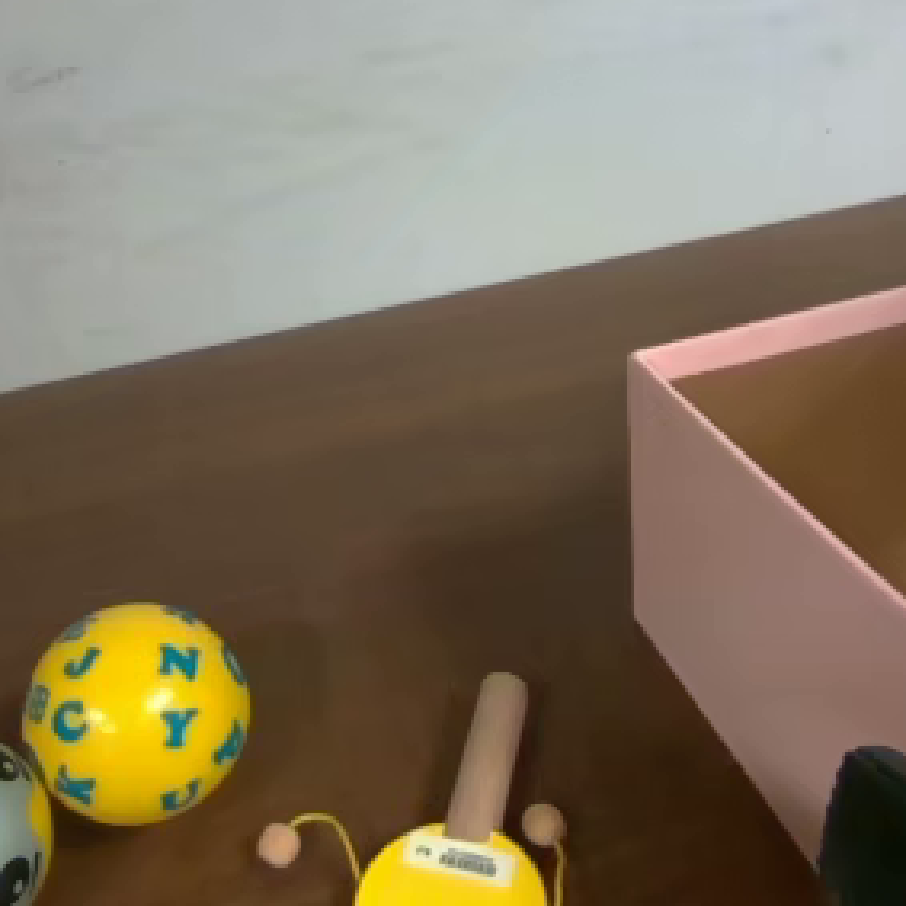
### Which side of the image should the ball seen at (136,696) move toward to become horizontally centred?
Right

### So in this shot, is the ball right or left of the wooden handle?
Left

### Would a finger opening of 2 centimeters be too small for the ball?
Yes

